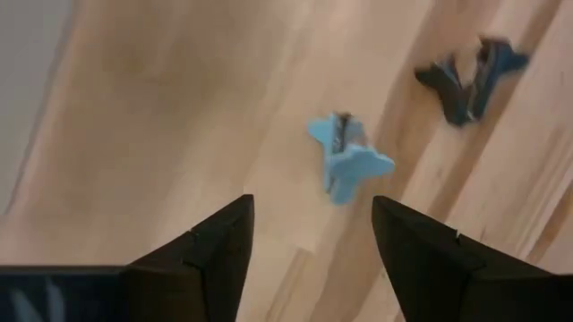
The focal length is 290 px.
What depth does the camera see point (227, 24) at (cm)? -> 16.8 cm
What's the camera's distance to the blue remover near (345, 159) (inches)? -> 6.0 in
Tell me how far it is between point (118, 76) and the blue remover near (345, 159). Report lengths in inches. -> 5.3 in
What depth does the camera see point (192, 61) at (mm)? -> 169 mm
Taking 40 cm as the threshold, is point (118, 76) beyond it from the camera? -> No
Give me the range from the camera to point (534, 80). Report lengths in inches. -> 8.3 in
